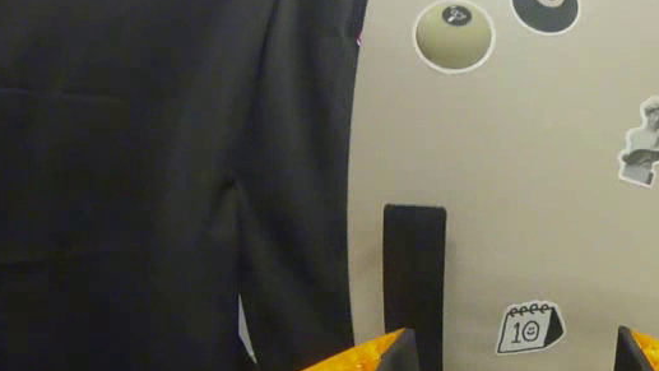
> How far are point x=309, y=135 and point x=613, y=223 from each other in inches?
approx. 21 in
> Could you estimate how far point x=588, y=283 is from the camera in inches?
approx. 8 in
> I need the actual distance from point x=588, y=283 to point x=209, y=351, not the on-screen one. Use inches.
approx. 34 in
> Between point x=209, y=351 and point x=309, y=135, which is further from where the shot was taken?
point x=209, y=351
